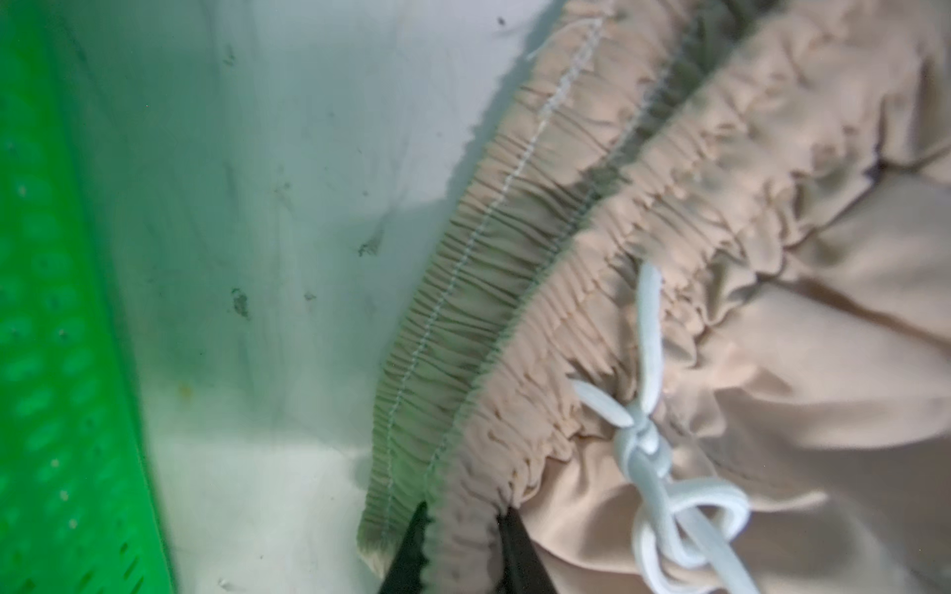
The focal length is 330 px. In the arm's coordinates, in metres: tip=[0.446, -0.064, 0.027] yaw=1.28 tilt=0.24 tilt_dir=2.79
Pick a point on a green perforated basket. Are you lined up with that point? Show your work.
Green perforated basket: pixel (80, 539)
Going straight down, the gripper lands at: (460, 474)
Gap right in the image ≈ -0.097 m
Gap up in the image ≈ 0.001 m
Image right, in the arm's axes = (cos(yaw), sin(yaw)) = (cos(1.28), sin(1.28)) = (0.287, 0.958)
Image up, in the arm's axes = (-sin(yaw), cos(yaw)) = (-0.958, 0.287)
Move = gap right · image right + gap up · image up = -0.097 · (0.287, 0.958) + 0.001 · (-0.958, 0.287) = (-0.029, -0.093) m
Goal = tip + move = (0.446, -0.064) + (-0.029, -0.093) = (0.417, -0.157) m
Length of the move = √((-0.029)² + (-0.093)²) = 0.097 m
Lined up (within 0.02 m)? 0.097 ≥ 0.02, so no
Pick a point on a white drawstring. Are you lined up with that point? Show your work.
White drawstring: pixel (718, 496)
Going straight down, the gripper lands at: (460, 474)
Gap right in the image ≈ 0.061 m
Gap up in the image ≈ 0.015 m, after correcting for the viewing angle (in raw pixels, the point is below the landing spot)
Image right, in the arm's axes = (cos(yaw), sin(yaw)) = (cos(1.28), sin(1.28)) = (0.287, 0.958)
Image up, in the arm's axes = (-sin(yaw), cos(yaw)) = (-0.958, 0.287)
Move = gap right · image right + gap up · image up = 0.061 · (0.287, 0.958) + 0.015 · (-0.958, 0.287) = (0.003, 0.063) m
Goal = tip + move = (0.446, -0.064) + (0.003, 0.063) = (0.449, -0.001) m
Length of the move = √(0.003² + 0.063²) = 0.063 m
Lined up (within 0.02 m)? 0.063 ≥ 0.02, so no
